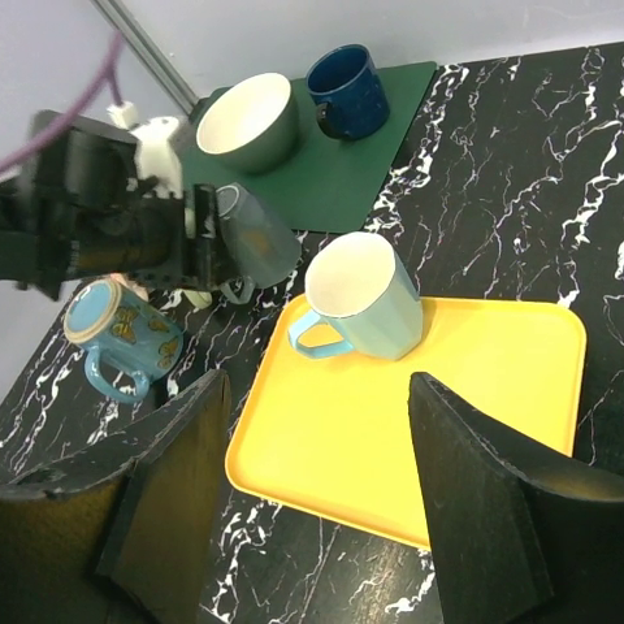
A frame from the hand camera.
> Using a camera-centered coordinate system with x forward, y right, z down, where is the light blue mug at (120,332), in centimetres?
(55.8, -22.4, 1.6)
